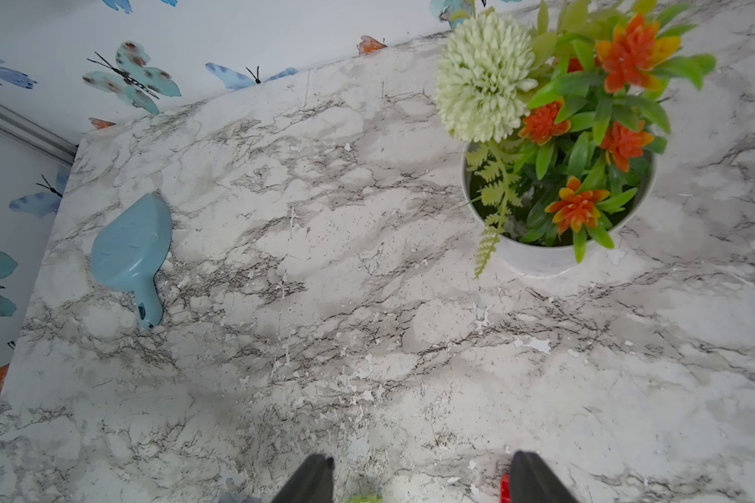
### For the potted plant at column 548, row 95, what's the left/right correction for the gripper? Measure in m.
Right by 0.066 m

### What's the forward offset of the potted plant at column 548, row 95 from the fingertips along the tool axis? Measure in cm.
12.5 cm

